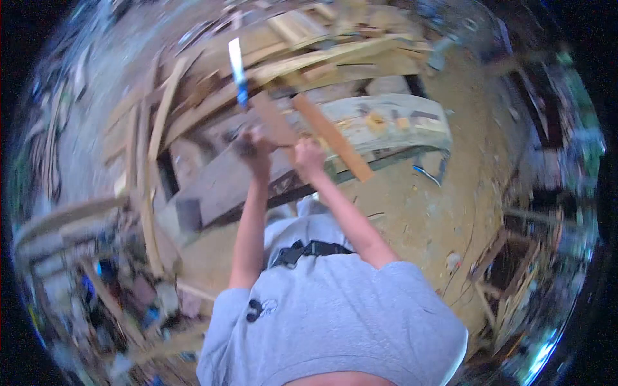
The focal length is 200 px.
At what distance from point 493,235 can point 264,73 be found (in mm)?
2729

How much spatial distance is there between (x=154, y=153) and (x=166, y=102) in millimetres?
178

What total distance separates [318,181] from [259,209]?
15.7 cm

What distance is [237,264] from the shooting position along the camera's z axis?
346 millimetres

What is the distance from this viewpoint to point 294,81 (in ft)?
1.86

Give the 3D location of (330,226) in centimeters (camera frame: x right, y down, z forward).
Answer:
(4.7, 6.1, 44.6)

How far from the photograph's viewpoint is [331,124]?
49.6 centimetres

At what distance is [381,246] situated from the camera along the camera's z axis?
338 mm

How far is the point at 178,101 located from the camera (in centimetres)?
49.8

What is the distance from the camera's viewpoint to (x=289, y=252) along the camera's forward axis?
36.3cm

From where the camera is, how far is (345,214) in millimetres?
412

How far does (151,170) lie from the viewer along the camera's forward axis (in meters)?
0.51

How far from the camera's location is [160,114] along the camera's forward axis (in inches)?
19.05

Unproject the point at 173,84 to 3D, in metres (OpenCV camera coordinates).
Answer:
(-0.466, -0.395, 0.473)

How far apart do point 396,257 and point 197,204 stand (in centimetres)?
52.8

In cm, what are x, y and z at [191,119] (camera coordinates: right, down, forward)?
(-38.6, -26.4, 52.4)

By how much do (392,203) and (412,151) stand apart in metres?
0.74

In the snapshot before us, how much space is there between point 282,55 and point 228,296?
0.68m
